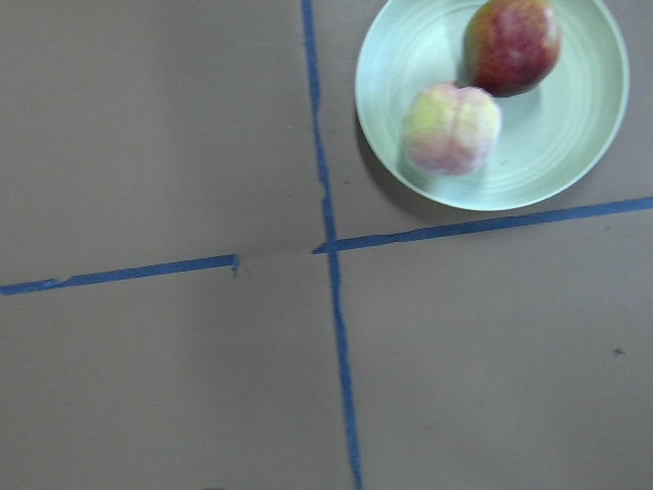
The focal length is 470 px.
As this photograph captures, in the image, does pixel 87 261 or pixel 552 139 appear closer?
pixel 552 139

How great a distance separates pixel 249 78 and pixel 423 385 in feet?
1.100

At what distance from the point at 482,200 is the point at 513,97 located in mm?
103

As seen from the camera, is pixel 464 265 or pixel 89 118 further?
pixel 89 118

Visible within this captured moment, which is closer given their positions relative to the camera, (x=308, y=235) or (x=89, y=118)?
(x=308, y=235)

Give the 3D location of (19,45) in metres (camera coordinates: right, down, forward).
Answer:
(-0.321, -0.207, 0.489)

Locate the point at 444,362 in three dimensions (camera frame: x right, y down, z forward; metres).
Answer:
(0.106, 0.108, 0.429)

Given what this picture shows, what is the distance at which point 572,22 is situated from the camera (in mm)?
433

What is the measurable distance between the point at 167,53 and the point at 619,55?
42.9 cm

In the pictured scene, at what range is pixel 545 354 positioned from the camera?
1.382ft

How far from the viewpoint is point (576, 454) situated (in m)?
0.413

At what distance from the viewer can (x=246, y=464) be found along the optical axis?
0.439m

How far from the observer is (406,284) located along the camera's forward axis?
0.436 metres

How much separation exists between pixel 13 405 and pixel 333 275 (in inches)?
13.51

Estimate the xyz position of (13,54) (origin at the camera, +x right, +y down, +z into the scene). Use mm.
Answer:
(-328, -197, 489)

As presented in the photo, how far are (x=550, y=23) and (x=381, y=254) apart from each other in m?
0.232

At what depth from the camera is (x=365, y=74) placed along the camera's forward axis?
1.432 ft

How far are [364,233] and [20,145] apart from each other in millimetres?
363

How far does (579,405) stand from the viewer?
0.416 meters

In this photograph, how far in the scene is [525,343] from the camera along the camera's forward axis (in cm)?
42.3

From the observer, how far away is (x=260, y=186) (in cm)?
45.4
